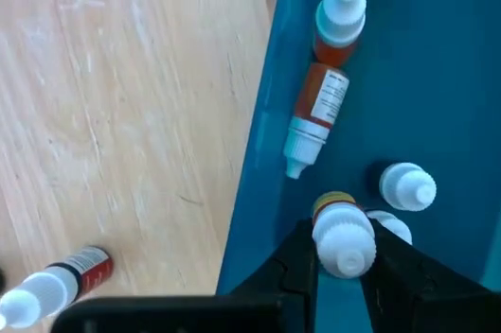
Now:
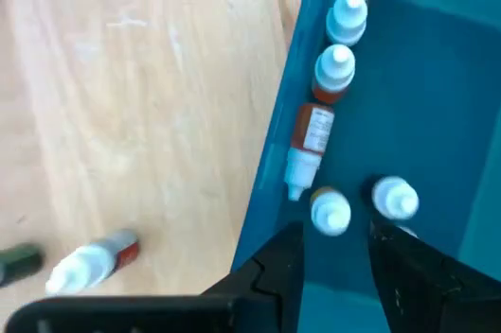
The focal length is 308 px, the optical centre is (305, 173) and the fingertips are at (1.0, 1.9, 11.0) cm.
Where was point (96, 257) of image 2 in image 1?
[54, 282]
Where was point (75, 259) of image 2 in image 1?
[25, 288]
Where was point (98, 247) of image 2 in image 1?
[60, 269]
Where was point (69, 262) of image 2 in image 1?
[18, 292]
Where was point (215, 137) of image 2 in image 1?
[192, 135]
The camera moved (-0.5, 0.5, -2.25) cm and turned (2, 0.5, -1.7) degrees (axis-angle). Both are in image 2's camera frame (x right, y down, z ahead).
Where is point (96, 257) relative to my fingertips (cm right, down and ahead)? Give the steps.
In image 1: (54, 282)
Lens distortion: small
With the camera's turn undone = (54, 282) rotated by (-2, -0.5, 1.7) degrees = (43, 287)
Disparity in x = 43 - 96 = -53 px
Pixels from centre = 43 - 305 = -262 px
Depth = (focal length * move right - pixels from centre * move ahead) / disparity = (308 * (-0.5) - (-262) * (-2.25)) / (-53) = (-154 - 589.5) / (-53) = -743.5 / (-53) = 14.0 cm
Right of the camera ~ -9.7 cm
Down from the camera ~ 3.9 cm
From the fingertips = (right, down, depth) - fingertips = (-9.7, 3.9, 14.0) - (1.0, 1.9, 11.0) = (-10.7, 2.0, 3.0) cm
Would closing now pinch that exact spot? no
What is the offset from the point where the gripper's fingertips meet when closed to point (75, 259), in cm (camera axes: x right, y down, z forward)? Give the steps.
In image 1: (25, 288)
Lens distortion: small
With the camera's turn undone = (25, 288) rotated by (-2, -0.5, 1.7) degrees = (13, 293)
Disparity in x = 13 - 75 = -62 px
Pixels from centre = 13 - 305 = -292 px
Depth = (focal length * move right - pixels from centre * move ahead) / disparity = (308 * (-0.5) - (-292) * (-2.25)) / (-62) = (-154 - 657) / (-62) = -811 / (-62) = 13.1 cm
Right of the camera ~ -10.0 cm
Down from the camera ~ 3.7 cm
From the fingertips = (right, down, depth) - fingertips = (-10.0, 3.7, 13.1) - (1.0, 1.9, 11.0) = (-11.0, 1.8, 2.1) cm
Would closing now pinch that exact spot? no
